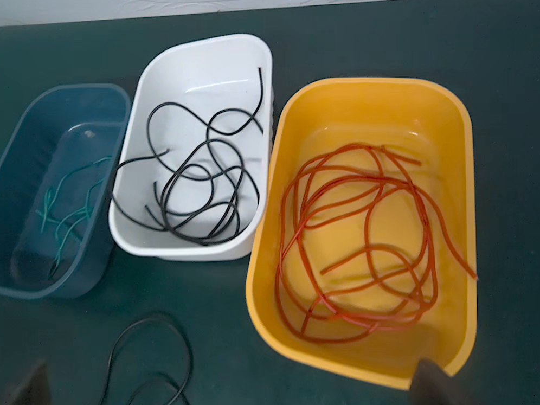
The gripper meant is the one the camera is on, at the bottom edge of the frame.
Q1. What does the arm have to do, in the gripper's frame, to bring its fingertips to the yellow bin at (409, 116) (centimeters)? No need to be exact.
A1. It's 19 cm right, 3 cm down and 29 cm forward in the gripper's frame.

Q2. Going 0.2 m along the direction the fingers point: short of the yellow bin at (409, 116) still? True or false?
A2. true

